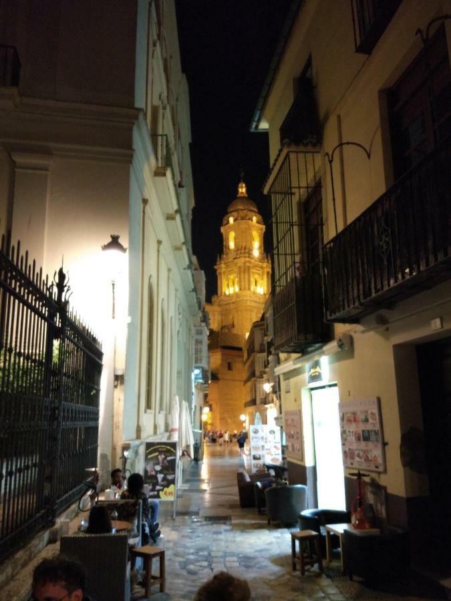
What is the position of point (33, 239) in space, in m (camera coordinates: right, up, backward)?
(-3.81, 1.21, -10.35)

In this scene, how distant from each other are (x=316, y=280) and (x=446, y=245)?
5.15 meters

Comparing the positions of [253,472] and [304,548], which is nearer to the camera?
[304,548]

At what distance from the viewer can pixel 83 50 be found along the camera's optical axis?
1140 centimetres

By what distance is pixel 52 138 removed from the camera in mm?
10891

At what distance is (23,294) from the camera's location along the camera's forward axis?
4844mm

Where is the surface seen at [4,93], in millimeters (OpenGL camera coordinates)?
(-4453, 4177, -10523)

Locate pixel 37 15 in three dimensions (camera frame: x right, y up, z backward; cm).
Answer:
(-417, 630, -1156)

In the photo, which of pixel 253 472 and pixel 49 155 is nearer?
pixel 49 155

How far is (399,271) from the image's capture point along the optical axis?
682 centimetres

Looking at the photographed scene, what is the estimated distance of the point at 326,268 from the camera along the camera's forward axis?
31.3ft

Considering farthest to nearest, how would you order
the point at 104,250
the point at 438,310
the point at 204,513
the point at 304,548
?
the point at 204,513
the point at 104,250
the point at 304,548
the point at 438,310

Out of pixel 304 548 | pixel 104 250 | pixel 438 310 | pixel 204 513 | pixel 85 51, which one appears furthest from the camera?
pixel 204 513

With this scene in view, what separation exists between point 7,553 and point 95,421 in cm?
448

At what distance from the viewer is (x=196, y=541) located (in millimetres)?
10352

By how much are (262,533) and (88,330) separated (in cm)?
595

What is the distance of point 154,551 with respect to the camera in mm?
7223

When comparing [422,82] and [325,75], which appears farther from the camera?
[325,75]

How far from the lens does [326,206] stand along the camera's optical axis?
1098 centimetres

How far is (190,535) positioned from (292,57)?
12019mm

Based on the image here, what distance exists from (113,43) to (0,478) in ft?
33.9

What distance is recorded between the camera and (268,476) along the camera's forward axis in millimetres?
15672

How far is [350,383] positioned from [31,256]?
6.59 meters
